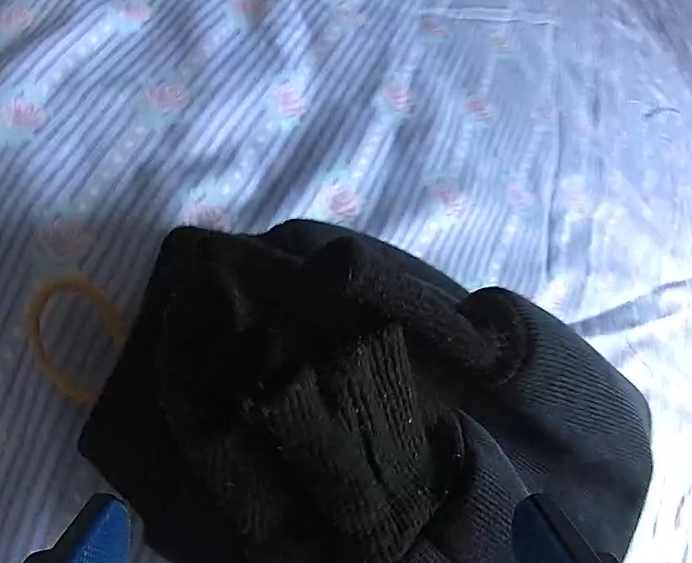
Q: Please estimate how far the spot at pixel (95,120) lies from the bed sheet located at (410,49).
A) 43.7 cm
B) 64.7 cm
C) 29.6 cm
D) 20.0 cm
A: D) 20.0 cm
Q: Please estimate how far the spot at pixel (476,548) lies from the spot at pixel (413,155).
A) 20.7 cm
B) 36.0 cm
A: A) 20.7 cm
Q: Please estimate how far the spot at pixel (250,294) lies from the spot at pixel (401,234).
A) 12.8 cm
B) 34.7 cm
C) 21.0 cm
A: A) 12.8 cm
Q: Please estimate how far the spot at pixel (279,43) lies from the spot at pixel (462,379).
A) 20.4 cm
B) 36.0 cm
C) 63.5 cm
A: A) 20.4 cm
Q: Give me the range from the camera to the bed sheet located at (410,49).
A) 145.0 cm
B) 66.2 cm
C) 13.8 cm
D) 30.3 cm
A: D) 30.3 cm
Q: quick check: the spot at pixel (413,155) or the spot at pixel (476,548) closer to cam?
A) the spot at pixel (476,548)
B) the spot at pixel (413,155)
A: A) the spot at pixel (476,548)
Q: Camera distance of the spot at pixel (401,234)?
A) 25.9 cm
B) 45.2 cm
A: A) 25.9 cm
